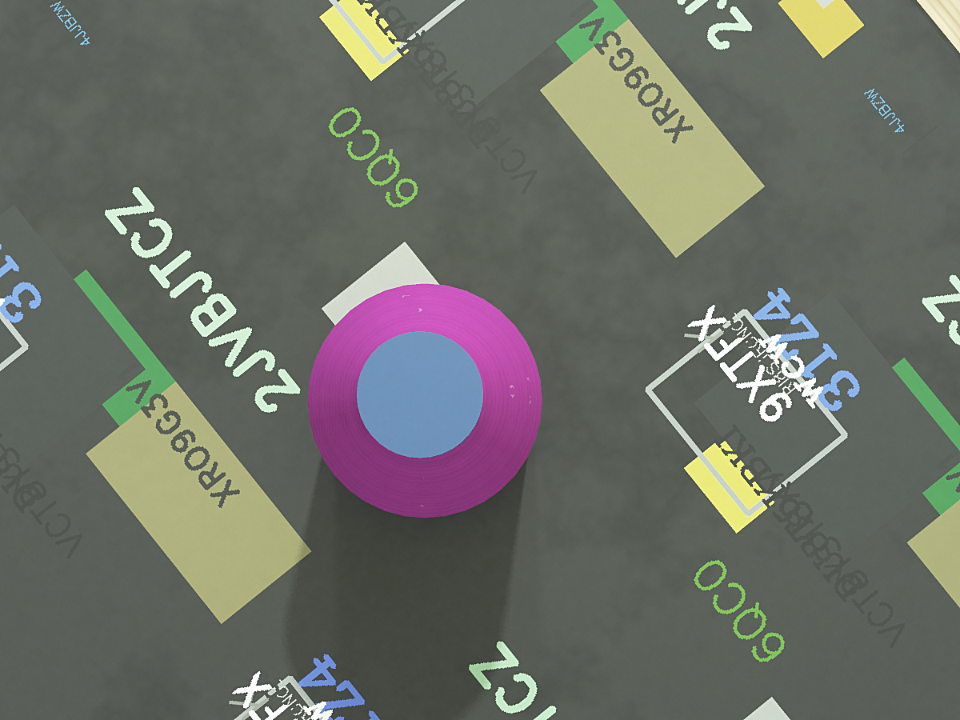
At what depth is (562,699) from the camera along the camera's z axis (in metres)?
0.703

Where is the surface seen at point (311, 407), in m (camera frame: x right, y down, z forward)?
(-0.043, 0.012, 0.596)

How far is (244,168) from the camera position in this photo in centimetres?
71.0

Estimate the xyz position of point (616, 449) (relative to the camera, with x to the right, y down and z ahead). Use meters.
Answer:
(0.041, 0.027, 0.706)

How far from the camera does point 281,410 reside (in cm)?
70.7

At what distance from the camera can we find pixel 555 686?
2.307 ft

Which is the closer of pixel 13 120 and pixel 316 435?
pixel 316 435

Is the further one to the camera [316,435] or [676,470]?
[676,470]

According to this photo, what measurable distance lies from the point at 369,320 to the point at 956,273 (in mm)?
212

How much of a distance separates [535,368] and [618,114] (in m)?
0.140

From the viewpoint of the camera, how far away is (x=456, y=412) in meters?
0.550

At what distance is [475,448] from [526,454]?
25 mm

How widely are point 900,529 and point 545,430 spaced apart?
0.112m

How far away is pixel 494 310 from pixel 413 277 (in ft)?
0.376

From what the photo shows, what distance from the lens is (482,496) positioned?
595 mm

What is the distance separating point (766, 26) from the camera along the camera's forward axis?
0.712 metres

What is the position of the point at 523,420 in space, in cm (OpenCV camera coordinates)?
(1.1, 1.5, 59.0)

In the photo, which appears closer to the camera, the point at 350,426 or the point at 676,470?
the point at 350,426

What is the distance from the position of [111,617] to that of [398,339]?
0.646ft

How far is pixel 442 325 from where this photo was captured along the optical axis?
578 millimetres

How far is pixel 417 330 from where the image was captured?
57.4 centimetres
